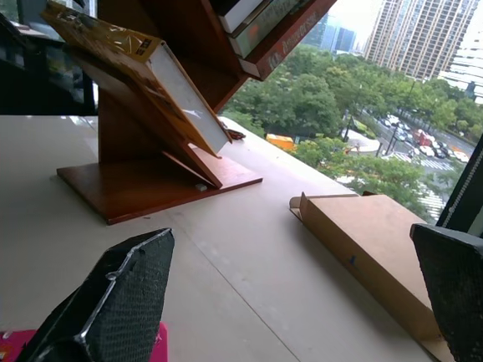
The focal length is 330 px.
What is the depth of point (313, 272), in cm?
39.2
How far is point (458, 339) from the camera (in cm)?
7.7
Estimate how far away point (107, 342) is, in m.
0.061
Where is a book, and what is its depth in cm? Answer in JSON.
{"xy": [297, 24], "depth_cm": 37.2}
